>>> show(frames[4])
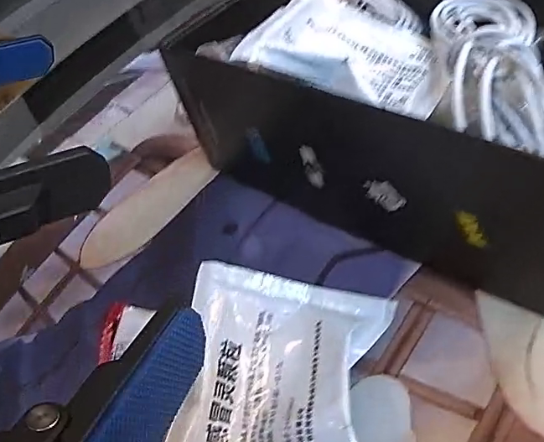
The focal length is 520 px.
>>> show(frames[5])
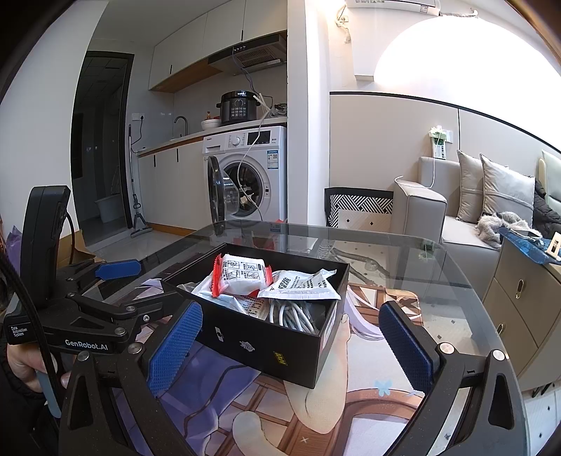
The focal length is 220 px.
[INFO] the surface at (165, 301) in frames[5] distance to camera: 14.0 centimetres
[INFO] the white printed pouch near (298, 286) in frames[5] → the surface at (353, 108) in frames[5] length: 165.5 centimetres
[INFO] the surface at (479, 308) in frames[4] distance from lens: 17.0 centimetres
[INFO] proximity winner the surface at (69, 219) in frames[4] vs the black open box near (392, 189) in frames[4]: The black open box near (392, 189) in frames[4]
